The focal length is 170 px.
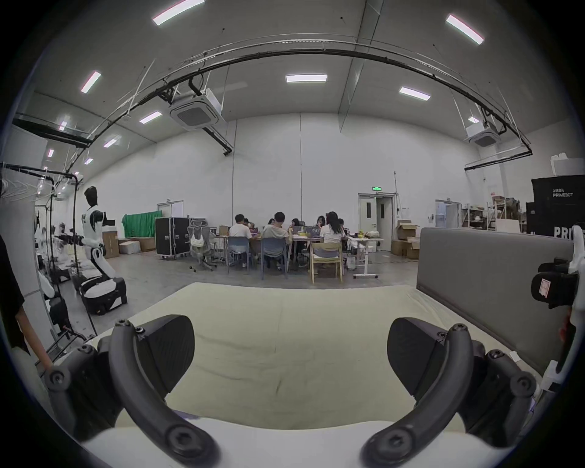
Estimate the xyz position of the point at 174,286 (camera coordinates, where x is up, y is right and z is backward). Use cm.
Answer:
(-88.8, -202.7, -244.7)

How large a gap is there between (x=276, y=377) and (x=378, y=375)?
36.9 centimetres

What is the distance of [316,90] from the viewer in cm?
445.7

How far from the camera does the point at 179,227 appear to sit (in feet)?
15.25

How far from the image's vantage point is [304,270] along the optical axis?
383.3 cm

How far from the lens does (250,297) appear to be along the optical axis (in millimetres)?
1209

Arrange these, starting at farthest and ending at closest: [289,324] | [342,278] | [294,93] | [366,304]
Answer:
[294,93], [342,278], [366,304], [289,324]

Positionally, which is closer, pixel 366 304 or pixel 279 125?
pixel 366 304

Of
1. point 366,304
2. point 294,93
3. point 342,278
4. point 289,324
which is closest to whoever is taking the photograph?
point 289,324

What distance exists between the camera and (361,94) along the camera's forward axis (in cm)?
437.3

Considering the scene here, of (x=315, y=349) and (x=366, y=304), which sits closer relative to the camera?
(x=315, y=349)

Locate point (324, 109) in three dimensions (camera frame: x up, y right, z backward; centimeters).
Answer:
(488.7, 121.2, -552.7)

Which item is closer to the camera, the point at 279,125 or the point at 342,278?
the point at 342,278

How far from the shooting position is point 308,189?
5.97 meters

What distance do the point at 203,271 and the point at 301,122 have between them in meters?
6.13

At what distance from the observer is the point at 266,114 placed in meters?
5.81

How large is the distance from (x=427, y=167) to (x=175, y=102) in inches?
344.81

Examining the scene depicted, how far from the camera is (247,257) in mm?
3532

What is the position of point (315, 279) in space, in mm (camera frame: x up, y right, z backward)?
(-844, 436, -3206)

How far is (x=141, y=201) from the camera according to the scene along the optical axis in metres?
6.46

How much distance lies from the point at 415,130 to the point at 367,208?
14.839 ft

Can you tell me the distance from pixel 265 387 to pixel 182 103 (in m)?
4.00

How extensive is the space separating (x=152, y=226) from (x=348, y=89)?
941.5cm
